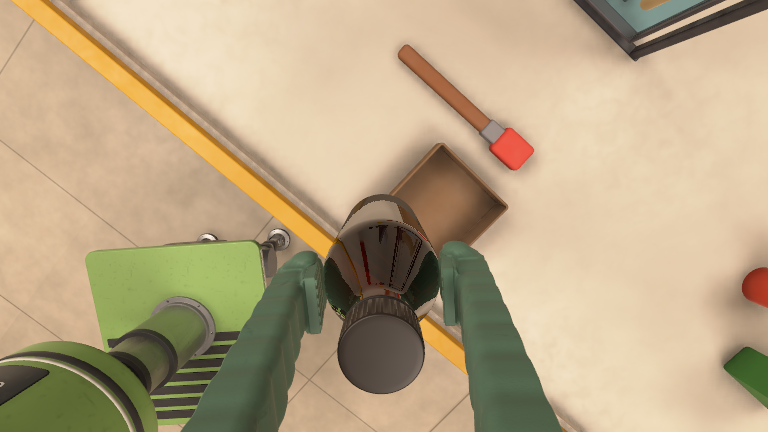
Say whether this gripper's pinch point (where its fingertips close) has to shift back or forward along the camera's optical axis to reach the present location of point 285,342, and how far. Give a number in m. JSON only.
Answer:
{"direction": "back", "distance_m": 0.087}

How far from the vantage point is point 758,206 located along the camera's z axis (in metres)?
0.625

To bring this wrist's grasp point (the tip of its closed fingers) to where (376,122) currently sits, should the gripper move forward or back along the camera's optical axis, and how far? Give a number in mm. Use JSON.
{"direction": "forward", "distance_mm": 381}

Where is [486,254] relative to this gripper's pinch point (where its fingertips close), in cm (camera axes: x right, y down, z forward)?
(18.2, 2.8, 41.7)

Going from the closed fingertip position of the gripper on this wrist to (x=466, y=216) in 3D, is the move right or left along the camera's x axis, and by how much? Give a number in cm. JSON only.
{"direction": "right", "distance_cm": 14.3}

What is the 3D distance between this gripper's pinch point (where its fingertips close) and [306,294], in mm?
53

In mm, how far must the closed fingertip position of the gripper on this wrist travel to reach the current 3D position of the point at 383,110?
435

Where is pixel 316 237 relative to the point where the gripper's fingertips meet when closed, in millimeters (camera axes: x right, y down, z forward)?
(-106, -6, 355)

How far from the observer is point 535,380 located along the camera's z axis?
0.328 ft

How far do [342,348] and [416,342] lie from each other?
0.028m

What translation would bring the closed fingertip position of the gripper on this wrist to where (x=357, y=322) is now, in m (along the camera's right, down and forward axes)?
(-0.009, 0.000, -0.092)

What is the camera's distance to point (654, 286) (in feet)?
2.139

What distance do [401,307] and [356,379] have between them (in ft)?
0.106

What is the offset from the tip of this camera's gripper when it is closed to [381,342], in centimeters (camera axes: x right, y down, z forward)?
(0.0, 0.8, -9.1)

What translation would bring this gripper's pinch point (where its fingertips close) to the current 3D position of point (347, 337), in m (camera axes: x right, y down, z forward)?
(-0.013, 0.006, -0.091)

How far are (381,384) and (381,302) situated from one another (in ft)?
0.102

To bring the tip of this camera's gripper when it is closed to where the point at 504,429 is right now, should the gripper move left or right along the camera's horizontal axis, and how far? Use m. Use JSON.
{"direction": "right", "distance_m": 0.029}

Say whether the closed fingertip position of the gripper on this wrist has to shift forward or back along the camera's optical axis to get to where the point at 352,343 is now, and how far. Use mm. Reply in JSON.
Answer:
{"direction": "back", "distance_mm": 91}

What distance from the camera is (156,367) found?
2.861 ft

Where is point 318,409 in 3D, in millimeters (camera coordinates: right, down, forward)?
(-308, 909, 1725)
